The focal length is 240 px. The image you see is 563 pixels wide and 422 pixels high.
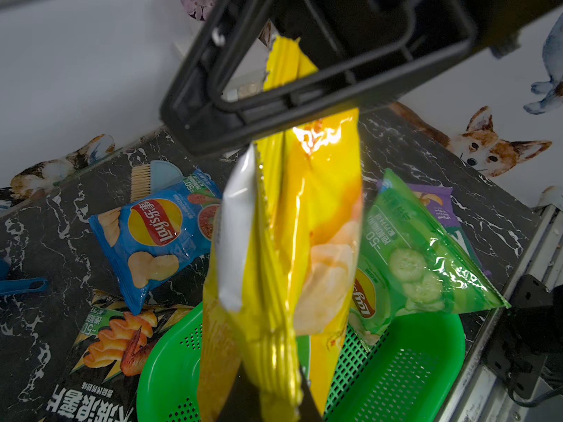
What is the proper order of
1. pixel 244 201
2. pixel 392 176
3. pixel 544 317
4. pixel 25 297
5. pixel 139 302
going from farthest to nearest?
pixel 544 317 → pixel 25 297 → pixel 139 302 → pixel 392 176 → pixel 244 201

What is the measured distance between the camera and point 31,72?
1.116 ft

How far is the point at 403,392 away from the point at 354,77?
14.65 inches

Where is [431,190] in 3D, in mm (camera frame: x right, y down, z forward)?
(317, -42, 513)

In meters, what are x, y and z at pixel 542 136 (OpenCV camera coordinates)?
(0.535, -0.145, 0.505)

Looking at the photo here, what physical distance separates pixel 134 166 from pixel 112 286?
0.233 metres

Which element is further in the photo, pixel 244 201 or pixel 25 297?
pixel 25 297

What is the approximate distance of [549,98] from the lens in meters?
0.469

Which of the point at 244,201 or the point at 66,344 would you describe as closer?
the point at 244,201

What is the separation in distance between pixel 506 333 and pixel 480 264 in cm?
10.8

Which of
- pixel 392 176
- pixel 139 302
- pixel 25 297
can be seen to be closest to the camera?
pixel 392 176

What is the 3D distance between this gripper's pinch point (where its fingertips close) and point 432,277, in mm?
243

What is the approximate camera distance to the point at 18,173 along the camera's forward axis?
0.416 metres

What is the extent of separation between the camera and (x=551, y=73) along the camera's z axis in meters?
0.448

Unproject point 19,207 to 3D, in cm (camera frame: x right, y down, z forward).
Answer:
(-51.2, -0.7, 43.8)

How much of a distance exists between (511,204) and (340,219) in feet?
2.212

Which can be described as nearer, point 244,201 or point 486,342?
point 244,201

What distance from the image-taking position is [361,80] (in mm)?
69

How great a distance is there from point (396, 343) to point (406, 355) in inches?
1.03

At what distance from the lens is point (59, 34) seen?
0.337 metres

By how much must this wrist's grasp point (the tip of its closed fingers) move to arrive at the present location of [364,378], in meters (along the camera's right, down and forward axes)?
(0.126, 0.183, 0.262)

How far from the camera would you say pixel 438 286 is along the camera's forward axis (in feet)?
0.875

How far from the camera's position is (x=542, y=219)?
542 mm

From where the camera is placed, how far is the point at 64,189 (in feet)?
1.479

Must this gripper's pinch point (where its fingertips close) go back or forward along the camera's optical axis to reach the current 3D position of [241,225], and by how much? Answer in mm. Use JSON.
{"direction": "back", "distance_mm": 25}

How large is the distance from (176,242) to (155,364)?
0.152 meters

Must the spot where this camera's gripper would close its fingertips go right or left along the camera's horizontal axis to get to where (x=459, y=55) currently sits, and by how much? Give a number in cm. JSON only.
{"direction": "right", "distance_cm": 5.5}
